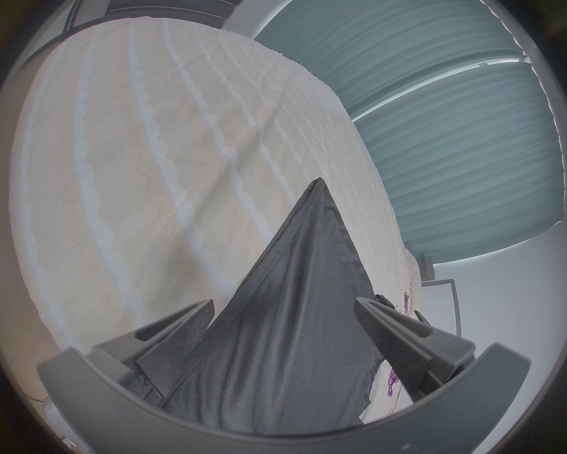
what depth is pixel (321, 260) at
[centimetres] 24cm
At what distance from the camera does pixel (371, 166) appear (centimetres)? 85cm
Is pixel (324, 364) in front of pixel (180, 247), as seen from the camera? Return a boolean. False
Pixel (388, 243) further away than pixel (355, 176)? Return a boolean. True
